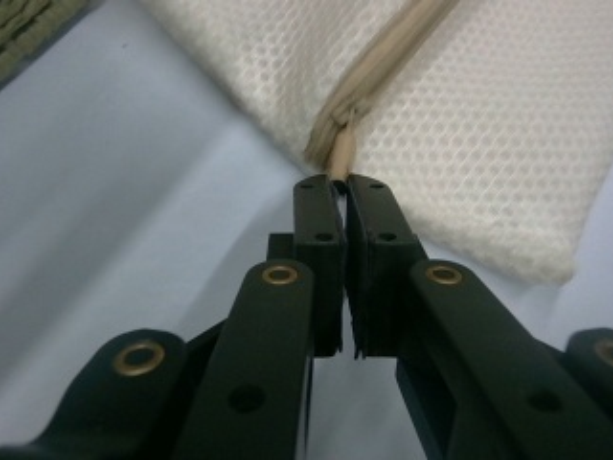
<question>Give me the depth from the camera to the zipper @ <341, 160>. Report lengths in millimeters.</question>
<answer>107 millimeters.</answer>
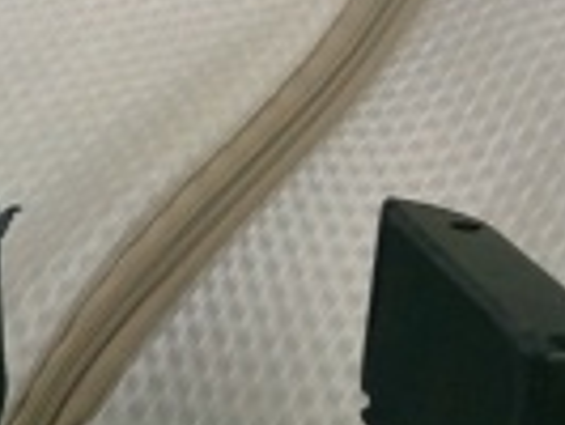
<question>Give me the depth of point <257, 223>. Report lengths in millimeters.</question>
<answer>151 millimeters.</answer>
